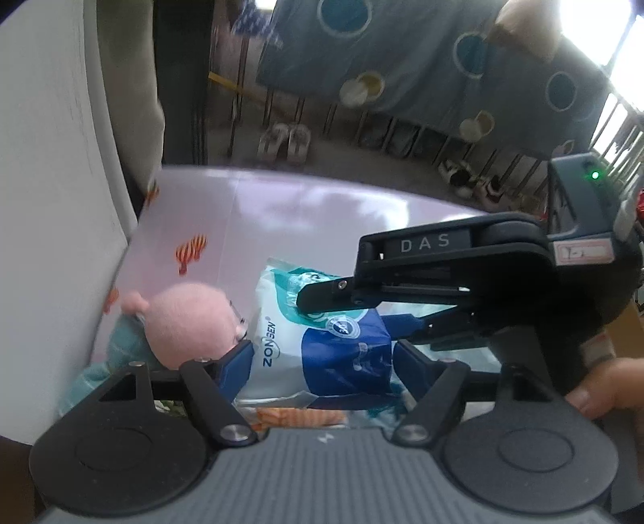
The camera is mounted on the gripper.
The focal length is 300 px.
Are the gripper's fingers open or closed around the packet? The gripper's fingers are closed around the packet.
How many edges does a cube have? A cube has twelve edges.
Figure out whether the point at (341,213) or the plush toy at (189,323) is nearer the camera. plush toy at (189,323)
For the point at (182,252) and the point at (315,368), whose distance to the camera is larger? point at (182,252)
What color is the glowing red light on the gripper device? Green
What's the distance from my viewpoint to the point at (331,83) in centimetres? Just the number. 108
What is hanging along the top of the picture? Gray-blue fabric with circles
